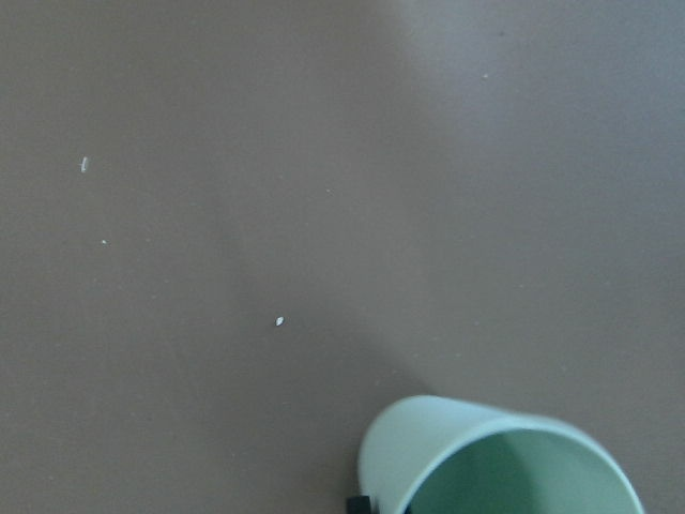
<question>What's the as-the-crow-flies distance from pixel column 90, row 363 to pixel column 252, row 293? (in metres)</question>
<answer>0.080m</answer>
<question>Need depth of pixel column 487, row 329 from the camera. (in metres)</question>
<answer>0.247m</answer>
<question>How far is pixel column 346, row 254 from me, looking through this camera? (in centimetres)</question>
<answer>24.6cm</answer>
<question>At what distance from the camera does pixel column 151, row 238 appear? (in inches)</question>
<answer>9.4in</answer>
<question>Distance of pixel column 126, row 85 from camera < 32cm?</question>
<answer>yes</answer>
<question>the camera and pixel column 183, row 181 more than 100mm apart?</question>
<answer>yes</answer>
